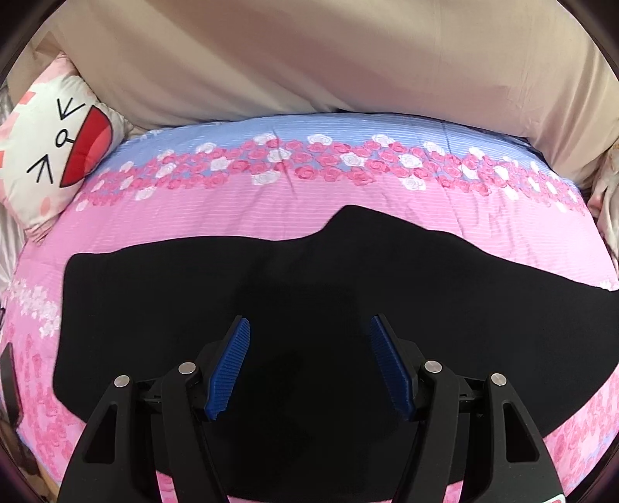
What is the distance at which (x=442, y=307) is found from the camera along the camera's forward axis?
0.174 m

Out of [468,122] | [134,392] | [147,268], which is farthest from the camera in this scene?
[468,122]

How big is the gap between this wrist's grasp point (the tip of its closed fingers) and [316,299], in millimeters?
50

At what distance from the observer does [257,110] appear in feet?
1.225

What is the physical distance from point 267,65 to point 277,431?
441 millimetres

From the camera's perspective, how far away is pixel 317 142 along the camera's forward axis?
0.337 metres

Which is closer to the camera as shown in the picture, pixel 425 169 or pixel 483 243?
pixel 483 243

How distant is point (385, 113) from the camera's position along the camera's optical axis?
0.373 metres

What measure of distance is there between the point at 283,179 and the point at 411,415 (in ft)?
0.908

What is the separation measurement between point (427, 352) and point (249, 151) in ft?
1.126

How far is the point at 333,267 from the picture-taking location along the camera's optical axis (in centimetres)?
19.3

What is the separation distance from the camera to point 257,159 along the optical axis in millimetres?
314

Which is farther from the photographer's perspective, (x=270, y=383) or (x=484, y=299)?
(x=484, y=299)

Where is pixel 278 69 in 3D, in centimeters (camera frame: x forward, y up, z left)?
(28.3, 29.4, 5.0)

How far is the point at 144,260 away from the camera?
0.202 m

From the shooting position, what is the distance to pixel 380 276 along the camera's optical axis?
0.619ft

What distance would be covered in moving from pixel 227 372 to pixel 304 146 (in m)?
0.328

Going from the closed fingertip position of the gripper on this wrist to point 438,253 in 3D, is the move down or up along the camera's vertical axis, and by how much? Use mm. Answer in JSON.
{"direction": "up", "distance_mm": 40}

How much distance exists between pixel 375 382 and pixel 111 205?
17.00 inches

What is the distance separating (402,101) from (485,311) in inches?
13.58

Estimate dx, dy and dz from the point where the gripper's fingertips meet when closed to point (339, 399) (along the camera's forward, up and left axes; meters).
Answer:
(0.010, -0.059, -0.019)

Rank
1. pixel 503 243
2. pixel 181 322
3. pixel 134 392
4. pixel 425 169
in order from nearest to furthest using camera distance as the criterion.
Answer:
pixel 134 392
pixel 181 322
pixel 503 243
pixel 425 169

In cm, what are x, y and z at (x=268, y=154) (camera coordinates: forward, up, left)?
(32.0, 15.2, 6.2)

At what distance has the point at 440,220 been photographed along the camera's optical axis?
245 mm

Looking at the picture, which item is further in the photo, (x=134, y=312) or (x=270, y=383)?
(x=134, y=312)

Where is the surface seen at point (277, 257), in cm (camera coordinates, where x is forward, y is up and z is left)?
(19.8, 0.2, 2.8)

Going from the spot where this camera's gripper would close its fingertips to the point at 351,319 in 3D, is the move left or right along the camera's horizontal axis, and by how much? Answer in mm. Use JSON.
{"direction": "right", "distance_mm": 30}
